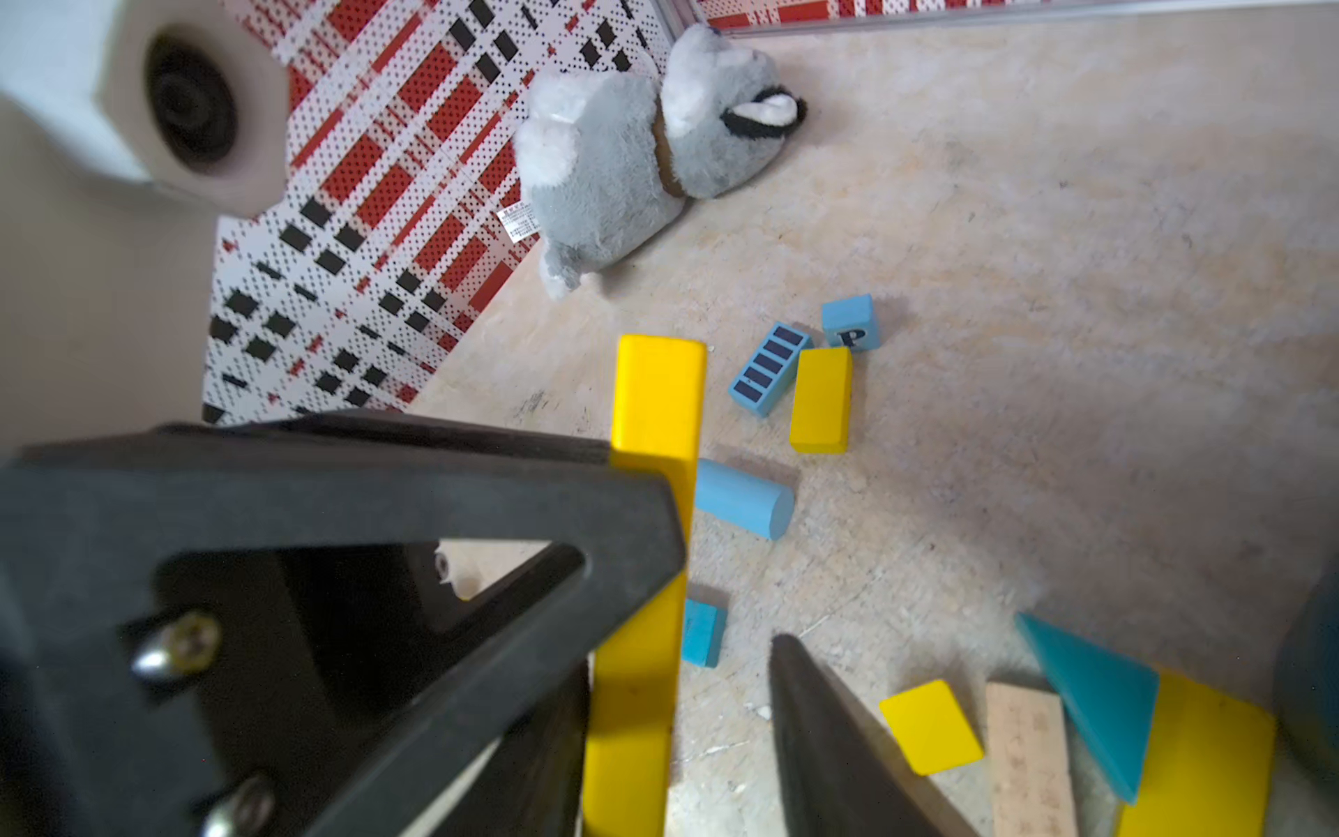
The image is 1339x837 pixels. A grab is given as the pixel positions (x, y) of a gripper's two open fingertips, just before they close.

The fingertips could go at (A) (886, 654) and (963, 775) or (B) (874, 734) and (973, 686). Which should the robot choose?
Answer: B

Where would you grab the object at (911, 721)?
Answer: [[865, 721], [988, 698]]

